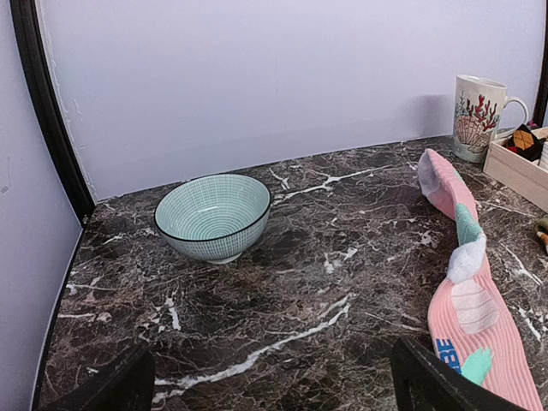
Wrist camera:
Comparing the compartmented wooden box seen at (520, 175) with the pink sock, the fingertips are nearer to the pink sock.
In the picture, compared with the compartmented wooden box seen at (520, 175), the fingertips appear lower.
